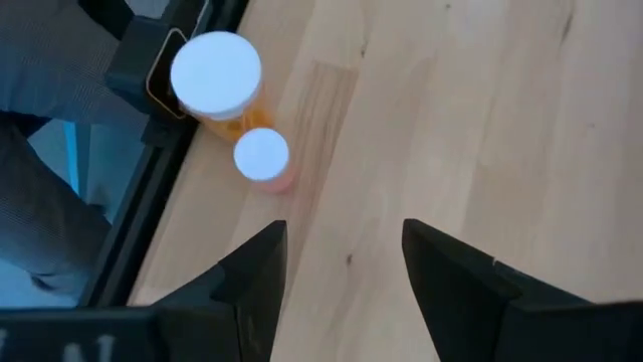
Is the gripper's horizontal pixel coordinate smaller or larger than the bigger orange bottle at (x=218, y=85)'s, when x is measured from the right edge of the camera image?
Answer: smaller
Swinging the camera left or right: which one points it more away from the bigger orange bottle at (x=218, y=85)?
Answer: right
